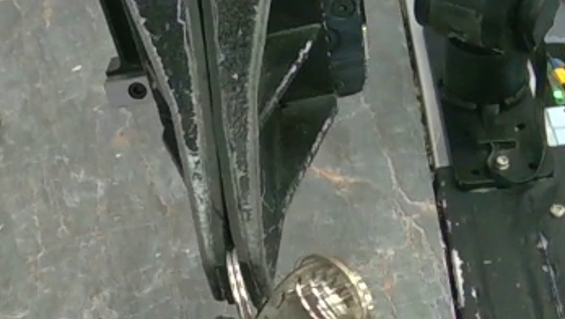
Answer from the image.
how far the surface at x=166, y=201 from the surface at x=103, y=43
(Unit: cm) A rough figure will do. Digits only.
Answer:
24
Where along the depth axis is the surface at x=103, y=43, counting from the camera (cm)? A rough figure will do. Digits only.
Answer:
75
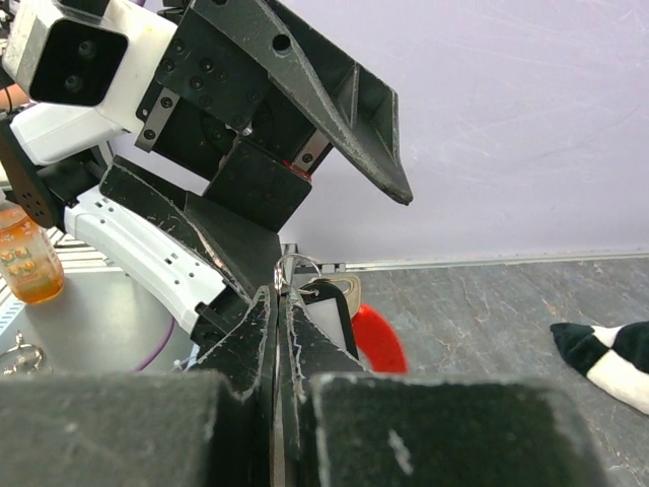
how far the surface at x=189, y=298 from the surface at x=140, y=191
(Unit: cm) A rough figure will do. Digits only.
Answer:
26
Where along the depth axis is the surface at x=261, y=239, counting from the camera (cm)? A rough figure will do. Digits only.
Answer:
24
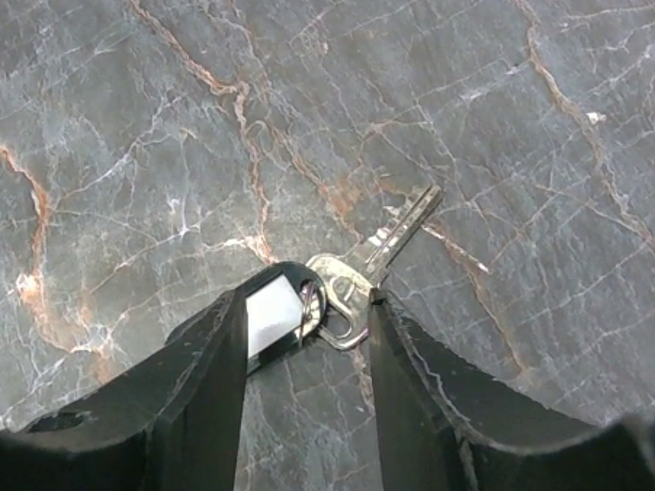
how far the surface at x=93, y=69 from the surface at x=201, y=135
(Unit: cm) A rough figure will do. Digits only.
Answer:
4
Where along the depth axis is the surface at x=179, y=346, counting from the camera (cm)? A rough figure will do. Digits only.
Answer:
11
